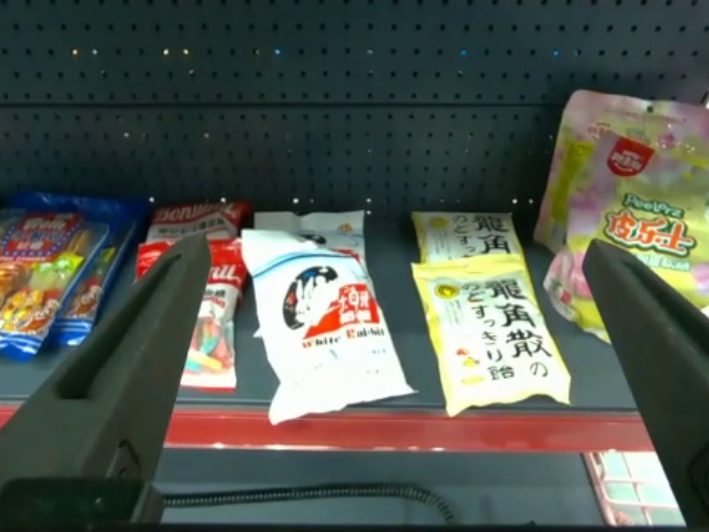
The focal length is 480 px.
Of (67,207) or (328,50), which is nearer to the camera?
(328,50)

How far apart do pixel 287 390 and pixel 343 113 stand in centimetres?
30.1

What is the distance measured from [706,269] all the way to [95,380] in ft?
1.620

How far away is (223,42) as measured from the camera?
483mm

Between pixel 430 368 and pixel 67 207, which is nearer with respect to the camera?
pixel 430 368

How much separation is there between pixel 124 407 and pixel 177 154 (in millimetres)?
542

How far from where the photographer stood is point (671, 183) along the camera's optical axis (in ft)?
1.390

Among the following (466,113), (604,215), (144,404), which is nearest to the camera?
(144,404)

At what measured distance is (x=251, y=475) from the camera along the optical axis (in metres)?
0.743

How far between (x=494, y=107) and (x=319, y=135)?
19.4cm

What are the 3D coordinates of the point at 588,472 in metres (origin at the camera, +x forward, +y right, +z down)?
(0.755, 0.373, 0.328)

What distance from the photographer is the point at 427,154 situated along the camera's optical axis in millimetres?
568

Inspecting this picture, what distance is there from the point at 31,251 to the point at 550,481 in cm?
77.4

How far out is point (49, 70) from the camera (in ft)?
1.659

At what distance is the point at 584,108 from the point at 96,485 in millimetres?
542

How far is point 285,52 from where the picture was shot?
49.0cm

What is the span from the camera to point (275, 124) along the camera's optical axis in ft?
1.785

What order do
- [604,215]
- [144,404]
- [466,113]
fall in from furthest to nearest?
[466,113]
[604,215]
[144,404]

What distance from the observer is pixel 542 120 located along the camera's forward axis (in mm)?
535

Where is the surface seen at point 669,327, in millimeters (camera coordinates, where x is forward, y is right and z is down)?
(92, 61, 12)

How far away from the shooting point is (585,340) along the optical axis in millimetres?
502

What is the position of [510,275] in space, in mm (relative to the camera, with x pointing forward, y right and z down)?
(537, 174, 11)

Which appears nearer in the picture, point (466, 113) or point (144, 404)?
point (144, 404)
